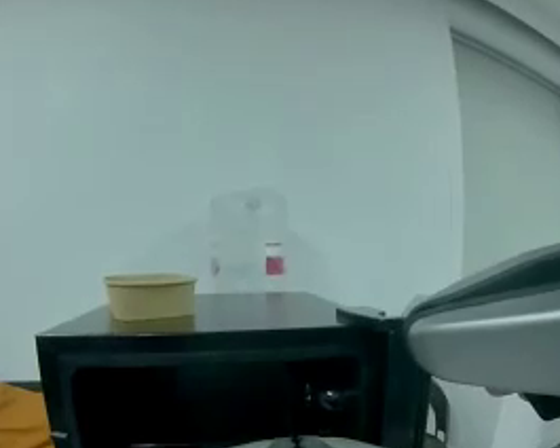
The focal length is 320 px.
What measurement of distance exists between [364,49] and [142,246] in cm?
128.0

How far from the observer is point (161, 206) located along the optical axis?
3.732 ft

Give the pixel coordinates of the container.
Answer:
[151,299]

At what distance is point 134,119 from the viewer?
1.154 meters

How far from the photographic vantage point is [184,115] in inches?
46.94

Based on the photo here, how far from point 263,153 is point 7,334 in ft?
3.908

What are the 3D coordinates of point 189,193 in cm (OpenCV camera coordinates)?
(-33.1, -11.8, 116.4)

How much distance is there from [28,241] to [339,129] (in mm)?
1281

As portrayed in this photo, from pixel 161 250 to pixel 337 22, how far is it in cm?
126.2

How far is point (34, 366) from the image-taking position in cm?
92.6

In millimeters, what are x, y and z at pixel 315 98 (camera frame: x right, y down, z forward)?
(145, -524, 1316)

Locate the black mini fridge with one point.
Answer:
(218, 387)

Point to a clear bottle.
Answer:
(246, 239)

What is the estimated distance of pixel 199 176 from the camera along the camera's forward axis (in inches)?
46.40

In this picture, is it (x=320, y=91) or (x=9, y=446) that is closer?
(x=9, y=446)

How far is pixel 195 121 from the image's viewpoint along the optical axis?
3.929ft

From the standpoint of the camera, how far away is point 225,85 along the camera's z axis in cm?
123.8

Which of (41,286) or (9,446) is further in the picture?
(41,286)

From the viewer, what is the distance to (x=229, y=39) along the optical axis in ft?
4.173
